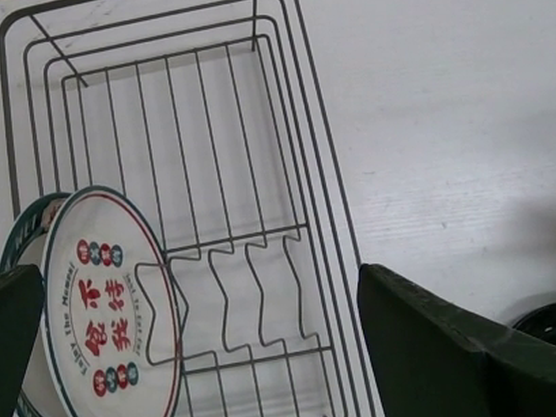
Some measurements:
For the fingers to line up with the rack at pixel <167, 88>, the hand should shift 4.1 cm to the left.
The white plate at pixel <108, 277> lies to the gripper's left.
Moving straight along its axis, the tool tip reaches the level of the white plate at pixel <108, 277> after 14.3 cm.
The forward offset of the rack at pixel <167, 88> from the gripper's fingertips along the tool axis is 35.6 cm.
